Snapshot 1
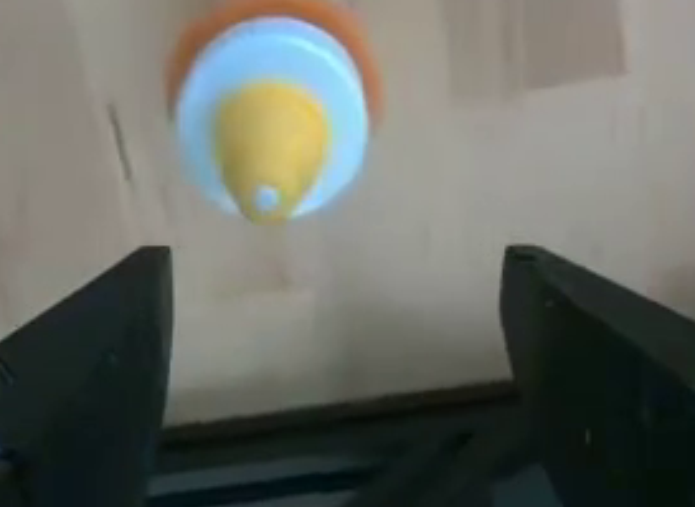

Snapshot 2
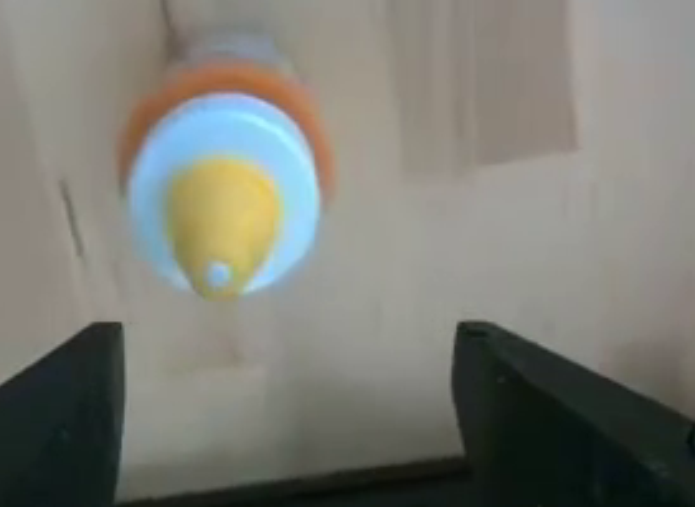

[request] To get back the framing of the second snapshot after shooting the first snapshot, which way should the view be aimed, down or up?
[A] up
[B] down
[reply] A
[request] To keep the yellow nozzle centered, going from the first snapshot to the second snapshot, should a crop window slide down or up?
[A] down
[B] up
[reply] A
